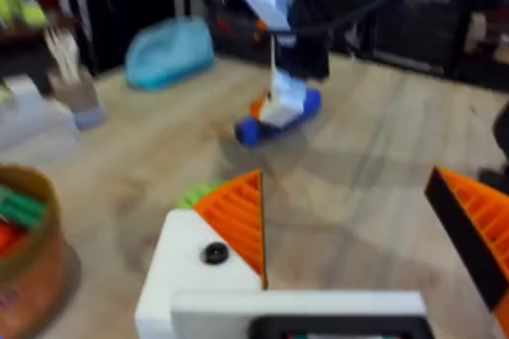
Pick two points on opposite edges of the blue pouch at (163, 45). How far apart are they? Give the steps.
Actual size ≈ 10.9 cm
Endpoints: (156, 26), (178, 80)
Size in pixels = √((178 - 156)² + (80 - 26)²) = 58 px
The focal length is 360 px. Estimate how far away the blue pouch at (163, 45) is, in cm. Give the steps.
Depth = focal length × actual size / size in pixels = 360 × 10.9 / 58 = 67.7 cm
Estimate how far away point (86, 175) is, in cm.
47.4
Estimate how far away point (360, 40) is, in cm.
182.3
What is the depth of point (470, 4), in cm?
147.7
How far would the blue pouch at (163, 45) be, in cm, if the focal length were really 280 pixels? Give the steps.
Depth = focal length × actual size / size in pixels = 280 × 10.9 / 58 = 52.6 cm
